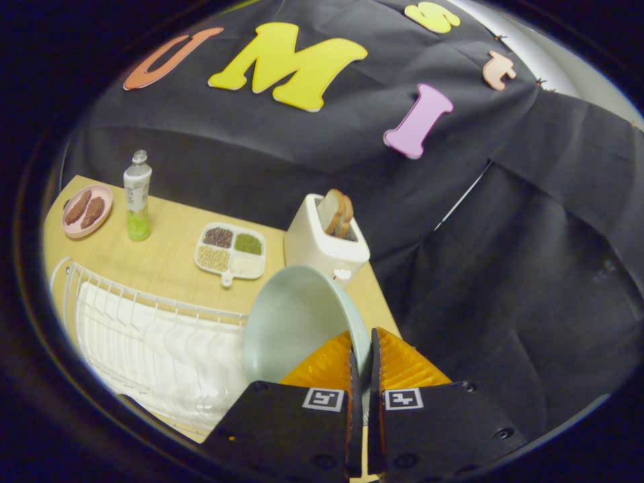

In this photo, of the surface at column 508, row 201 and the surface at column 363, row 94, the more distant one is the surface at column 508, row 201.
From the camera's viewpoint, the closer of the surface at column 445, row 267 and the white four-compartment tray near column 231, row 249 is the white four-compartment tray near column 231, row 249.
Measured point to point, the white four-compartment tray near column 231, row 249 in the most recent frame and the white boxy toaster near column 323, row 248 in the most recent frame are 0.243 meters apart.
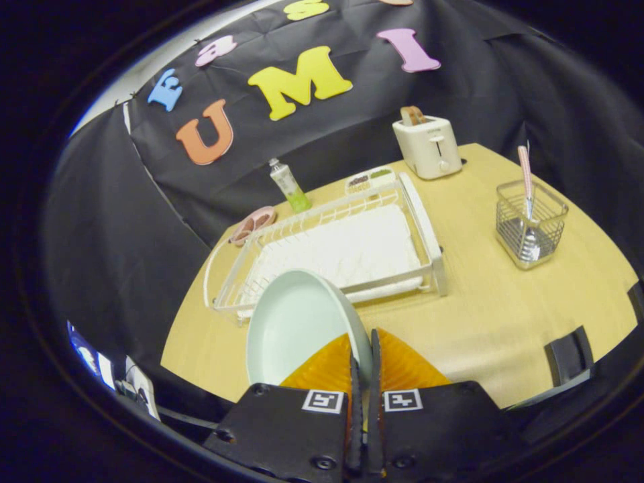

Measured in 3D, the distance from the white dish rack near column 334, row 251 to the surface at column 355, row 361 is 0.343 meters.
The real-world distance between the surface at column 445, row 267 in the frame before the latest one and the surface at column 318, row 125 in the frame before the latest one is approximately 0.732 meters.
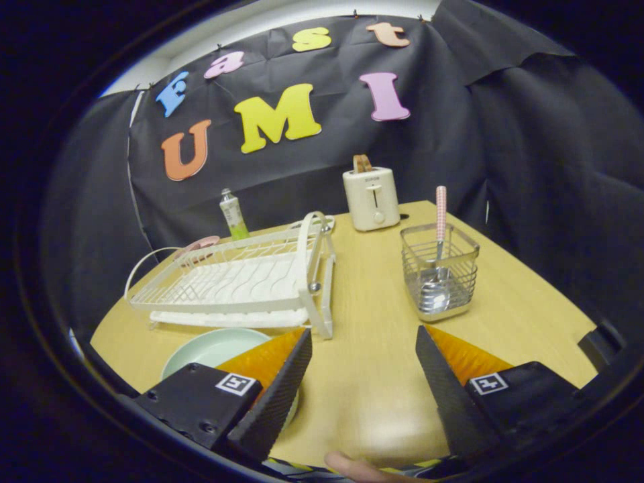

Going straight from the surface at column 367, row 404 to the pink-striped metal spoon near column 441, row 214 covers 0.272 meters.
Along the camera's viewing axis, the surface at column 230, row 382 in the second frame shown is 0.287 meters out.
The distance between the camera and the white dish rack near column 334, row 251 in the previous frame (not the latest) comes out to 0.438 meters.
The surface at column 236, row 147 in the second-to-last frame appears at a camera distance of 0.774 meters.
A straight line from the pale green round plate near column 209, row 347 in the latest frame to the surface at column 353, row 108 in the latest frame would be 0.928 meters long.
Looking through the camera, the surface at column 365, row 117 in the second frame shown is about 0.652 meters away.
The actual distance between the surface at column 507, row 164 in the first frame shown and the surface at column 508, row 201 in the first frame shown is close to 0.202 meters.
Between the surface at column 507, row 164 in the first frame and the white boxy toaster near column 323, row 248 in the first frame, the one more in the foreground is the white boxy toaster near column 323, row 248 in the first frame.
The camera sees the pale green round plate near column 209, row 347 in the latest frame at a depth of 0.241 meters.
